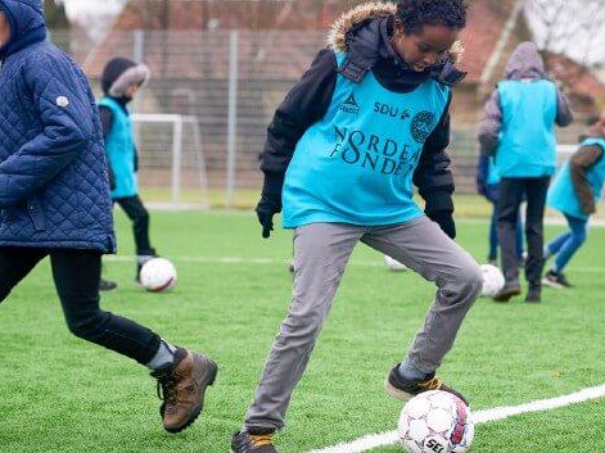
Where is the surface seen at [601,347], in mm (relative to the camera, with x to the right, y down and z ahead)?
(1935, 781, 7358)

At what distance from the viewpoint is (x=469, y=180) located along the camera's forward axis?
27.5 metres

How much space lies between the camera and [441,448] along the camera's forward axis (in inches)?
172

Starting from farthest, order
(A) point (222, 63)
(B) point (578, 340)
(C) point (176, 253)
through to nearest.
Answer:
(A) point (222, 63), (C) point (176, 253), (B) point (578, 340)

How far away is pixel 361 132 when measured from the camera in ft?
14.9

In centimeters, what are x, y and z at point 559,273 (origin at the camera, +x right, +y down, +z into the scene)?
(254, 47, 1126)

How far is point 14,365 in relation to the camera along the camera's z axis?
6.57 metres

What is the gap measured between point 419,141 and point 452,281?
2.05ft

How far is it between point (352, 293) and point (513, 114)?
2.15 metres

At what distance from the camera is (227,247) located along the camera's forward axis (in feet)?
52.1

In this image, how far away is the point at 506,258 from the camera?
9.92 m

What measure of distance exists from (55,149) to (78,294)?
0.62 m

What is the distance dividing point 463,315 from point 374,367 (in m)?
1.66

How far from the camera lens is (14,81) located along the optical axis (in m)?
4.76

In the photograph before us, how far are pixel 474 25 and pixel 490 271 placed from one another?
2881 centimetres

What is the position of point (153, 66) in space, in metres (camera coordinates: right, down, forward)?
(-3.70, -3.99, 28.58)

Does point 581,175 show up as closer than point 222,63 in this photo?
Yes

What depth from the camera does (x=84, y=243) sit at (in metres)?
4.73

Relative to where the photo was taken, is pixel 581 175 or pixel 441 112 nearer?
pixel 441 112

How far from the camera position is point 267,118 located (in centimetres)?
2763

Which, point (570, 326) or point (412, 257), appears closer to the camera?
point (412, 257)

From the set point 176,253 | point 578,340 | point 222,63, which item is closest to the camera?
point 578,340

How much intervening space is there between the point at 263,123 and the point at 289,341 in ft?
76.3
